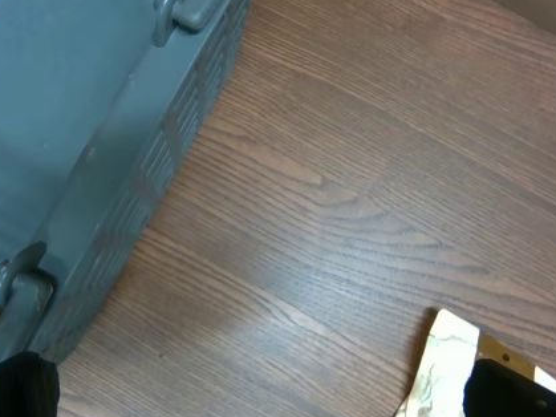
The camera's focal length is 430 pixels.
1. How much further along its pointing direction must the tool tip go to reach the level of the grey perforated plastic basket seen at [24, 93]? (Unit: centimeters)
34 cm
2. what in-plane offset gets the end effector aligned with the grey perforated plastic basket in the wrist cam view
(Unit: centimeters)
left: 22 cm / up: 1 cm
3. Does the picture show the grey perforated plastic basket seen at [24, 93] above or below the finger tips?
above
